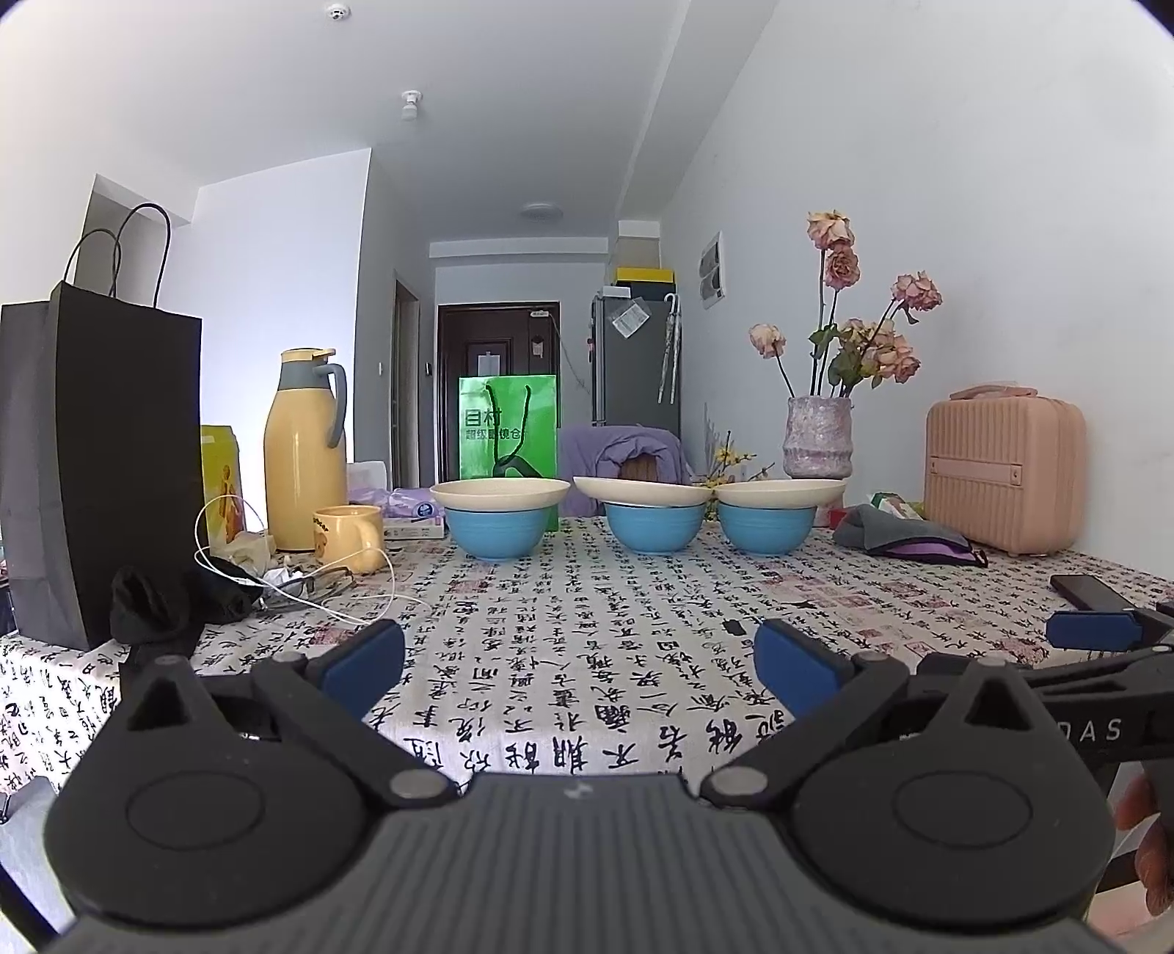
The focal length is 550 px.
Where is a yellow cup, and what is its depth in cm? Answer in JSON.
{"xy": [348, 534], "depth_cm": 62.3}
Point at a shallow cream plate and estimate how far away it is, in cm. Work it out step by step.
Pixel: (609, 492)
Endpoints: (578, 488), (710, 499)
Size in pixels = sqrt((710 - 578)**2 + (499 - 488)**2) = 132 px
True size ~ 17.7 cm
Distance from the camera = focal length * true size / size in pixels = 550 * 17.7 / 132 = 73.8 cm
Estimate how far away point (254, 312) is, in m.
2.81
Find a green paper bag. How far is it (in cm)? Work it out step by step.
Pixel: (511, 412)
Endpoints: (459, 427), (556, 427)
Size in pixels = 556 - 459 = 97 px
True size ~ 16.7 cm
Distance from the camera = focal length * true size / size in pixels = 550 * 16.7 / 97 = 94.7 cm
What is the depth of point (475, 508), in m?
0.68
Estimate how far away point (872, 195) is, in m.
1.16
